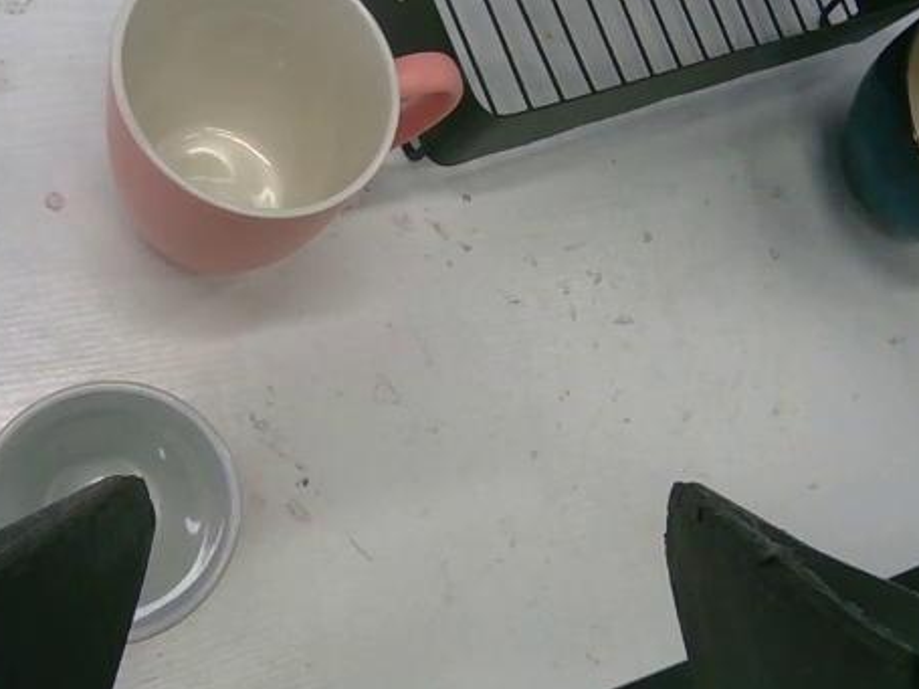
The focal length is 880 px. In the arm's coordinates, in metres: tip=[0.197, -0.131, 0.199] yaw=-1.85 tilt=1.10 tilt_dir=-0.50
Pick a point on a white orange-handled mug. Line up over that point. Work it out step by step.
White orange-handled mug: at (265, 97)
Spot straight below the gripper: (218, 521)
Gap right in the picture ~ 0.002 m
Gap up in the picture ~ 0.148 m
Picture right, in the arm's axes = (cos(yaw), sin(yaw)) = (cos(-1.85), sin(-1.85)) = (-0.276, -0.961)
Picture up, in the arm's axes = (-sin(yaw), cos(yaw)) = (0.961, -0.276)
Move = gap right * picture right + gap up * picture up = 0.002 * (-0.276, -0.961) + 0.148 * (0.961, -0.276) = (0.142, -0.043) m
Target = tip + move = (0.197, -0.131) + (0.142, -0.043) = (0.339, -0.174) m
Length of the move = sqrt(0.142**2 + (-0.043)**2) = 0.148 m
Lined up before the move (within 0.02 m)? 0.148 >= 0.02, so no
